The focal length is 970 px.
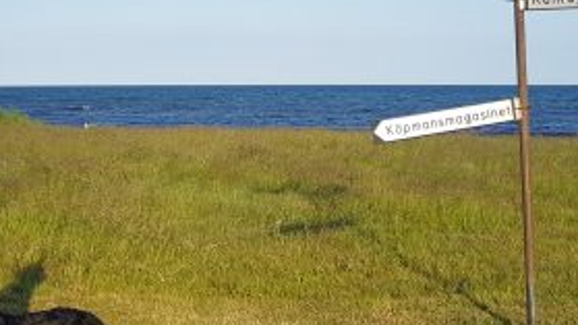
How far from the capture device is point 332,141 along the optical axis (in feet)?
93.4

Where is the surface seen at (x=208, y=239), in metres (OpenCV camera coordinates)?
(-1.07, 1.01, 12.77)

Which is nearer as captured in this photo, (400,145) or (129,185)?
(129,185)

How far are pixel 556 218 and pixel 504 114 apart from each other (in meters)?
7.28

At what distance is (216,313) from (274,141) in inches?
744

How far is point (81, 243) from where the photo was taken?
12.1m

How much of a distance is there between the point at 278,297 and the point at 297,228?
356 cm

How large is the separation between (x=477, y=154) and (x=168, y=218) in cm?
1250

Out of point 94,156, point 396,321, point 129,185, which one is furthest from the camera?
point 94,156

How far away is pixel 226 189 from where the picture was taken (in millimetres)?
17561

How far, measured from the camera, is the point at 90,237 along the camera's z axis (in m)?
12.5

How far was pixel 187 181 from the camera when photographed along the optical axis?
18488 millimetres

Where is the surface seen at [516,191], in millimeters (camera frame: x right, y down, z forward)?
(4100, 524, 17875)

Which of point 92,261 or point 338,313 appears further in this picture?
point 92,261

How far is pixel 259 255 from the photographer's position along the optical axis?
11730 mm

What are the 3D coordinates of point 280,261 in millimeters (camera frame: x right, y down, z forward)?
(-103, 1171, 11450)

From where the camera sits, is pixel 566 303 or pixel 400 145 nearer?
pixel 566 303

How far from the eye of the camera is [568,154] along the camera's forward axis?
82.7ft

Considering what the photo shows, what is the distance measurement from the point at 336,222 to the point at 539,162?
32.3ft

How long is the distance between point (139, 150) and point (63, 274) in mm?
13836

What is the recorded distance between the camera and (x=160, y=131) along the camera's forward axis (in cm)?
3410

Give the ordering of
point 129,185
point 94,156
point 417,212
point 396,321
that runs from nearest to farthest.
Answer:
point 396,321, point 417,212, point 129,185, point 94,156

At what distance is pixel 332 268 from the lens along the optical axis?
11.3 m
